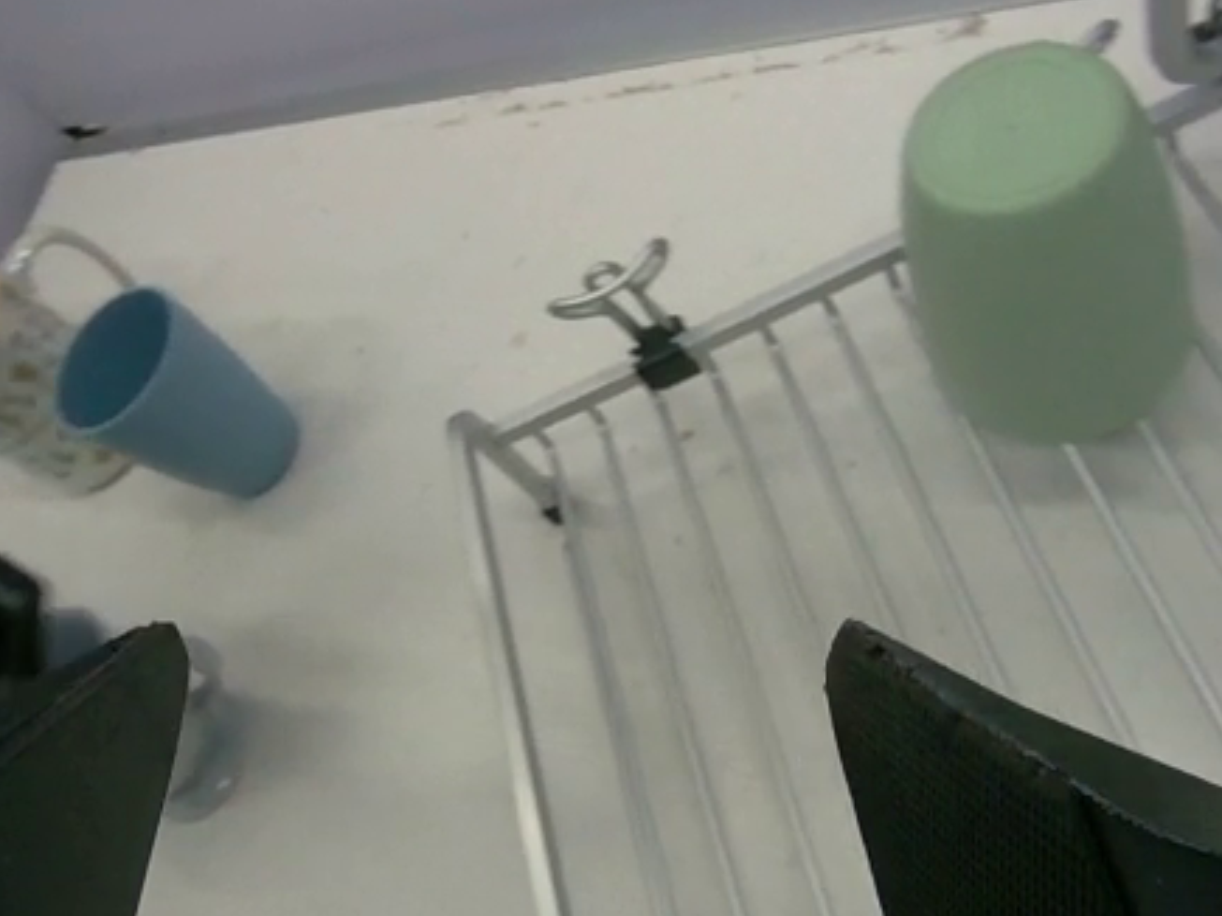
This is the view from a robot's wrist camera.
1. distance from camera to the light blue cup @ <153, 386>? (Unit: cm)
48.5 centimetres
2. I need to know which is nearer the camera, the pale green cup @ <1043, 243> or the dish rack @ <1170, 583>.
The pale green cup
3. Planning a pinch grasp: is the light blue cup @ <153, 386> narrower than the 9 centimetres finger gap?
Yes
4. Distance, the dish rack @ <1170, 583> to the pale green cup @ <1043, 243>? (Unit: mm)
149 millimetres
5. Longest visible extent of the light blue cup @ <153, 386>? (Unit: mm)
119 millimetres
